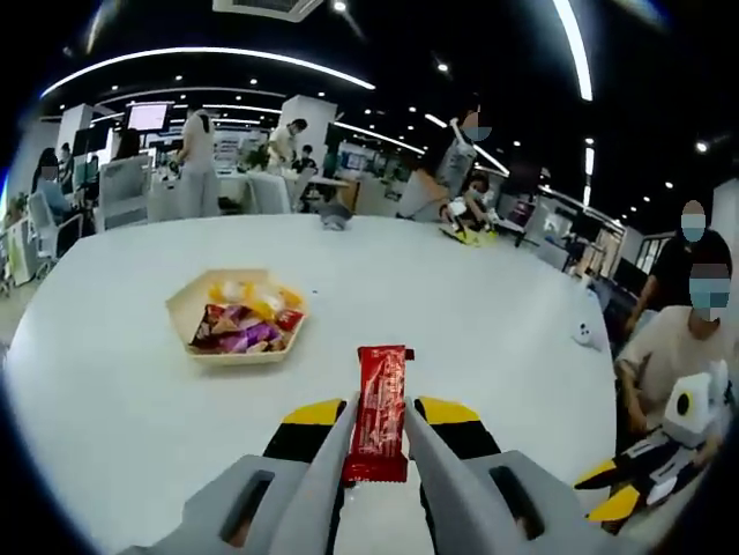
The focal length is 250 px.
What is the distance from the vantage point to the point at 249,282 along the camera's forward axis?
0.352 meters

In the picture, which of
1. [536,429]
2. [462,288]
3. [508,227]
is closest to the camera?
[536,429]

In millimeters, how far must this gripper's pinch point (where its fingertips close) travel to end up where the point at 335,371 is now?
168

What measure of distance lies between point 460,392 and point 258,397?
0.796 ft

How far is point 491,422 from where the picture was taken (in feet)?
0.792

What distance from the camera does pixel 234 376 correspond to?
0.227 meters

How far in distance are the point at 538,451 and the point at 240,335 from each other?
39.0 centimetres

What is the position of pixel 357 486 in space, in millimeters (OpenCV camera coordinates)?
(-15, 170, 157)

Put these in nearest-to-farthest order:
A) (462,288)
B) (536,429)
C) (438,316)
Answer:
(536,429)
(438,316)
(462,288)

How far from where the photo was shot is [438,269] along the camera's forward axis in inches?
27.00

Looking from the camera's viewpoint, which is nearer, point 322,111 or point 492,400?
point 492,400

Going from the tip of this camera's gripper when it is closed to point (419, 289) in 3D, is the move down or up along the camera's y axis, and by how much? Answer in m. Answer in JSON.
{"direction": "up", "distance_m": 0.042}

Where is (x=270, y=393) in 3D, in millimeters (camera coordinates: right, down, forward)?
(-110, 114, 224)

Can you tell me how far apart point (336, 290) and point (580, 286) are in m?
1.503

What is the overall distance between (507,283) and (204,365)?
32.33 inches

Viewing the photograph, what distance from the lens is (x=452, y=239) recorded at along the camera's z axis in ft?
3.686

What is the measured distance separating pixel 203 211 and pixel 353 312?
212.7 cm

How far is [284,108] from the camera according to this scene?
169.06 inches

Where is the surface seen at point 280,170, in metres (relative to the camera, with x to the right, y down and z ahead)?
(-1.156, -1.391, 2.578)

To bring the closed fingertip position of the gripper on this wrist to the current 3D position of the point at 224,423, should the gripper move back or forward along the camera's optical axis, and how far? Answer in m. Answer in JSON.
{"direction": "forward", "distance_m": 0.048}

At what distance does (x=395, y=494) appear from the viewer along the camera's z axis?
15.5cm

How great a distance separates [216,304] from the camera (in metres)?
0.298

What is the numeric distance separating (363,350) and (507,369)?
0.310m

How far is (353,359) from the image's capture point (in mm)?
304

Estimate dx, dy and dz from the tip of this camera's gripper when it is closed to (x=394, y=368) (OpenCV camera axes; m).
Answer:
(0.013, -0.003, 0.012)

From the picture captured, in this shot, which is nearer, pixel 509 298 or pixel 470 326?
pixel 470 326

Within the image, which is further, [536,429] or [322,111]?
[322,111]
